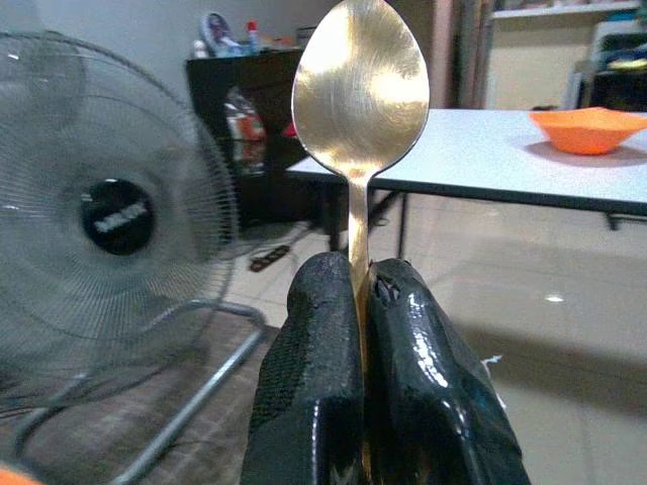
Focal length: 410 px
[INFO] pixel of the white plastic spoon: Can't see any white plastic spoon.
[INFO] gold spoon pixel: 361,91
